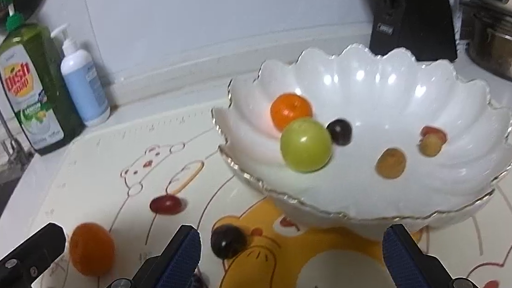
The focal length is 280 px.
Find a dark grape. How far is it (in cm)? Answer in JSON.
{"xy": [229, 240], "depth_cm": 20.0}
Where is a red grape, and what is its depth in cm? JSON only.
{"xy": [167, 205], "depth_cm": 24.2}
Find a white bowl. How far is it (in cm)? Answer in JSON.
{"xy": [461, 111], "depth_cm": 27.7}
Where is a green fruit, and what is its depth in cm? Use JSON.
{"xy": [305, 144], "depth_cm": 24.7}
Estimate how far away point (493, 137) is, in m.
0.22
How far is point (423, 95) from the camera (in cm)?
32.0
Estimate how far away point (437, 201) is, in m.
0.21
